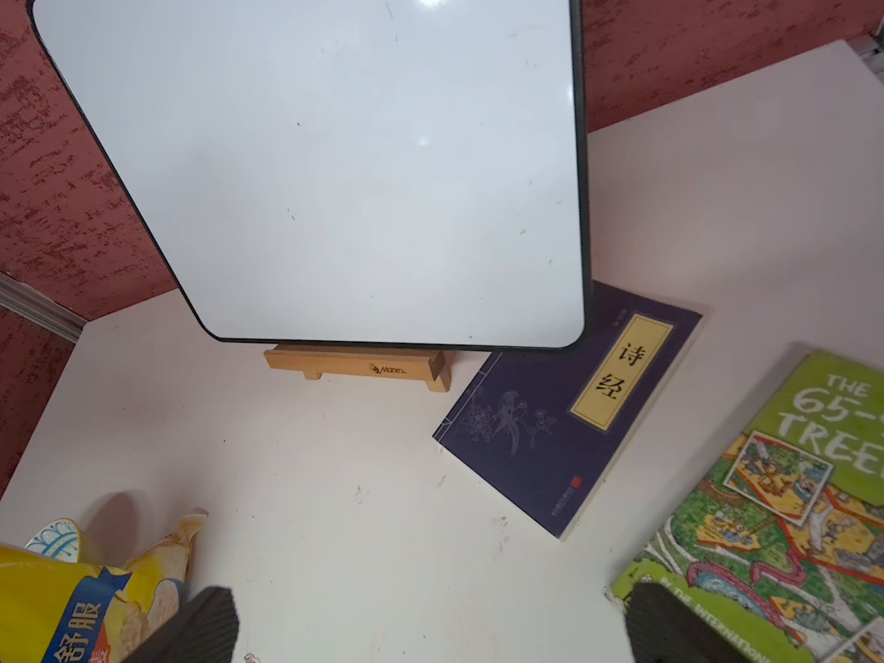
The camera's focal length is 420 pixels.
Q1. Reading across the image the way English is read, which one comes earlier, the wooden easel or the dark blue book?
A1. the wooden easel

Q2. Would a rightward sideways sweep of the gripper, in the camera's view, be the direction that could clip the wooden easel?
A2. no

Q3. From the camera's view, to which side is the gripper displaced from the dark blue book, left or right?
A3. left

